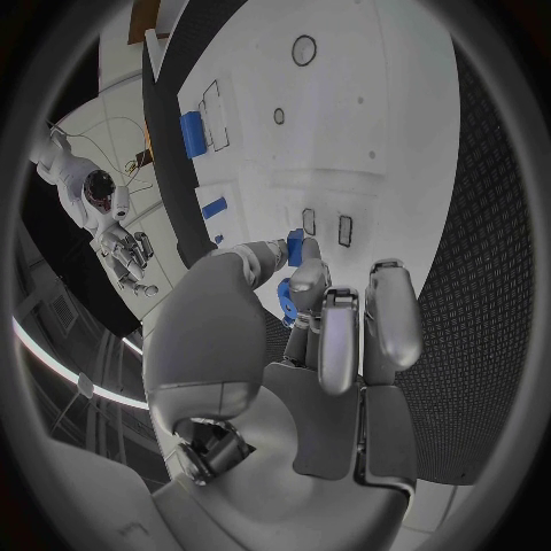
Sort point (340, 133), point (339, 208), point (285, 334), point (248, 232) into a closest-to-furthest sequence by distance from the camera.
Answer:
point (340, 133) → point (339, 208) → point (248, 232) → point (285, 334)

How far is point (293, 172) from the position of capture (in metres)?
0.131

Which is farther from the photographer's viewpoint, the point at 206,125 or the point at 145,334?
the point at 145,334

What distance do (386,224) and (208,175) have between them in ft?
0.878

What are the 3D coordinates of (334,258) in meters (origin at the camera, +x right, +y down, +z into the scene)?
(0.054, -0.014, 0.144)

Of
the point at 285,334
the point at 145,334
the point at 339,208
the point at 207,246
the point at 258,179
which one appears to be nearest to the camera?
the point at 339,208

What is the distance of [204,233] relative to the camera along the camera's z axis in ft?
1.336

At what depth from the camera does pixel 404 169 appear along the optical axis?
71 mm

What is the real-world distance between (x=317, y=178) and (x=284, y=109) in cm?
5.5

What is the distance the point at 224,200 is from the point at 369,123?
19.7 cm

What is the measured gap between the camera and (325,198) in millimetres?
118

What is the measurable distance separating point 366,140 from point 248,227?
0.595 ft

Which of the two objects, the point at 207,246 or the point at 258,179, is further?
the point at 207,246

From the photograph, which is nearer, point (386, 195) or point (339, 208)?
point (386, 195)

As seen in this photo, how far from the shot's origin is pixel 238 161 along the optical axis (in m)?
0.171

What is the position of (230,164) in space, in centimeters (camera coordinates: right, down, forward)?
(-6.6, -12.2, 18.4)

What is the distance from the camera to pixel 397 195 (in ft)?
0.270

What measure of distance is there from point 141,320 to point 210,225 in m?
2.250

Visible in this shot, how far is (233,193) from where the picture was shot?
19.5 centimetres

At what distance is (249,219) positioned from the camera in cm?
21.5

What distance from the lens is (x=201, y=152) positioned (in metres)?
0.194

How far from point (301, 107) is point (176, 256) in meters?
2.019

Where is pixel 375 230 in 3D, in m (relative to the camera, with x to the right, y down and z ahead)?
(0.075, -0.029, 0.103)
